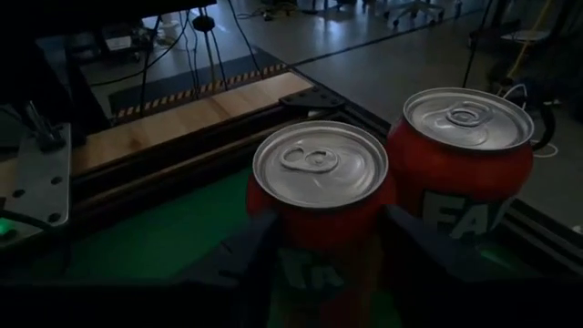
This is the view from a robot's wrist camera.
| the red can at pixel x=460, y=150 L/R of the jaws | right |
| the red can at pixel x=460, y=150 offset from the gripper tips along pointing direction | 1.9 cm |
